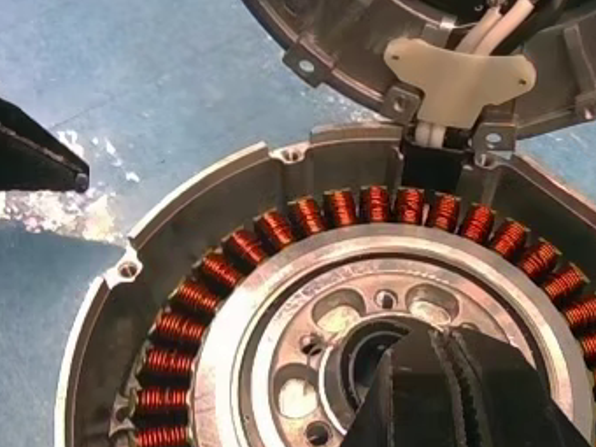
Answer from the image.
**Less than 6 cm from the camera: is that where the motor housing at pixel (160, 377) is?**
no

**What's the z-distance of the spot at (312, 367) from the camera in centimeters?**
Roughly 11.4 cm from the viewpoint.

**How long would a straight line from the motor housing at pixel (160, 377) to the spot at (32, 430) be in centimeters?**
approx 3.7 cm

